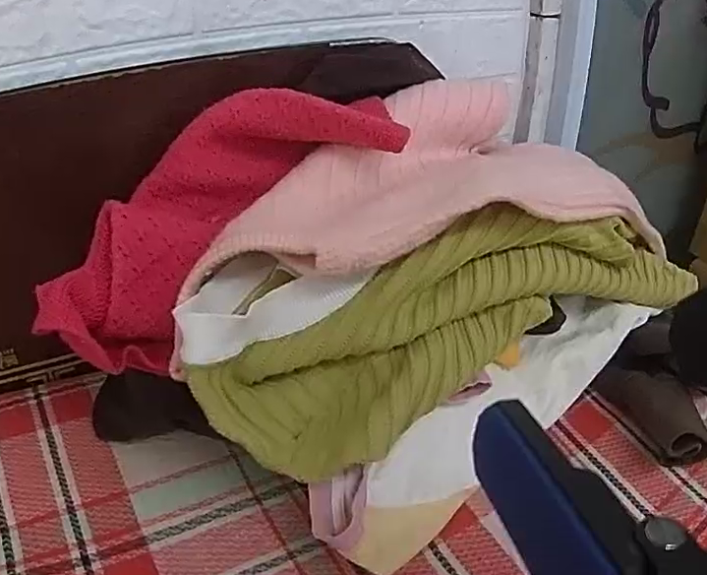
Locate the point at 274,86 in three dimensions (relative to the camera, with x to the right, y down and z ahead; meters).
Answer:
(-0.058, -0.156, 0.450)

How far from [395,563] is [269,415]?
120 mm

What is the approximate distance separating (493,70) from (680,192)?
781mm

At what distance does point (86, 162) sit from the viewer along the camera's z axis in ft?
1.269

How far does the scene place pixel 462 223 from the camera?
398mm

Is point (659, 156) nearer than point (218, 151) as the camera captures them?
No

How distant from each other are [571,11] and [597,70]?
0.472 ft

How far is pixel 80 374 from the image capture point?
46.3 cm

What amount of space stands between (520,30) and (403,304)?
0.458 m

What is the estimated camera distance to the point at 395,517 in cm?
35.5

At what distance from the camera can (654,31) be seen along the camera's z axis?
86.4 cm

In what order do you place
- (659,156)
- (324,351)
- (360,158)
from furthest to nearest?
(659,156)
(360,158)
(324,351)

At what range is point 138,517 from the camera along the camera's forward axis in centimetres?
36.1

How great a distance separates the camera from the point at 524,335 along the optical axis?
43.3 centimetres

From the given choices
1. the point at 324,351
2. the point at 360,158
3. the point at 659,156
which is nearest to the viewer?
the point at 324,351

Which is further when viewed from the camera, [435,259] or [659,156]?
[659,156]

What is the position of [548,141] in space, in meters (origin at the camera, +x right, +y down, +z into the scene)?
(0.272, -0.191, 0.785)

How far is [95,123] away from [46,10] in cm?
10.1

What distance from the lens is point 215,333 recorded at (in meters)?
0.351

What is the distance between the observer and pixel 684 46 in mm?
950

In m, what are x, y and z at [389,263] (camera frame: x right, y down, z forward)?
(0.023, -0.015, 0.383)

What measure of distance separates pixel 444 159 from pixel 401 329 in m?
0.175
